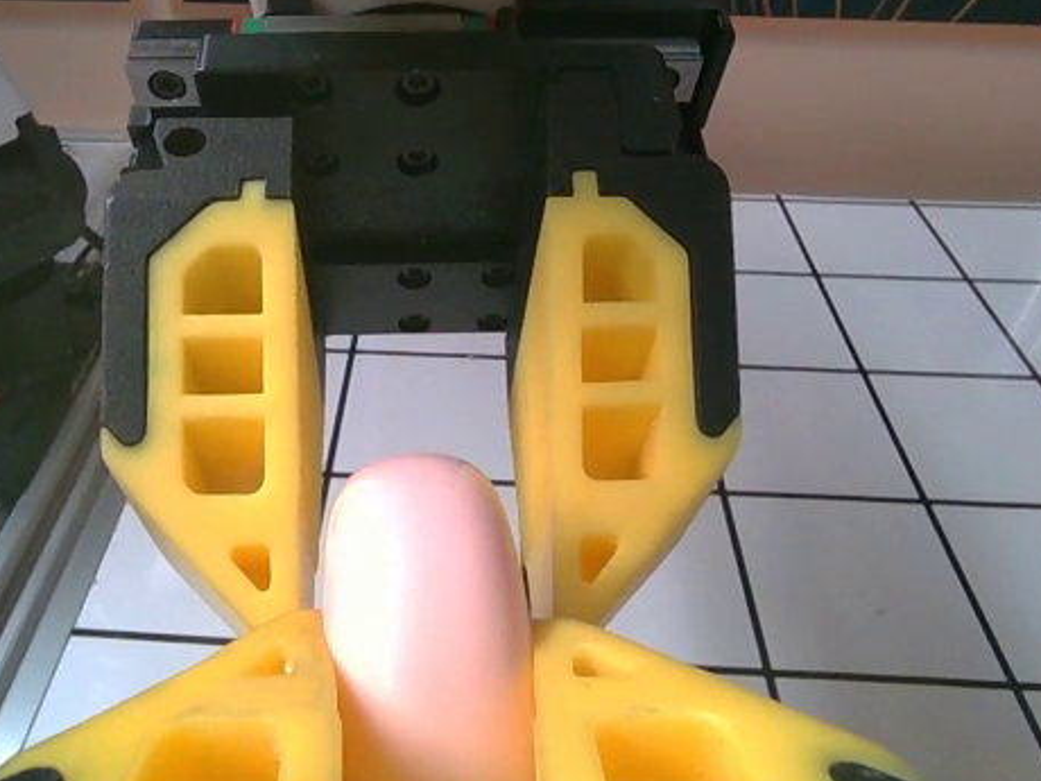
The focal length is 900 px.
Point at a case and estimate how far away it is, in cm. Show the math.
Pixel: (424, 528)
Edge pixels: (335, 674), (529, 663)
Size in the image = sqrt((529 - 335)**2 + (674 - 663)**2) = 194 px
True size ~ 1.7 cm
Distance from the camera = focal length * true size / size in the image = 900 * 1.7 / 194 = 7.9 cm
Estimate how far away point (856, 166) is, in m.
0.74
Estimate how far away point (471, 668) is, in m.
0.08
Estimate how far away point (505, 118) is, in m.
0.14
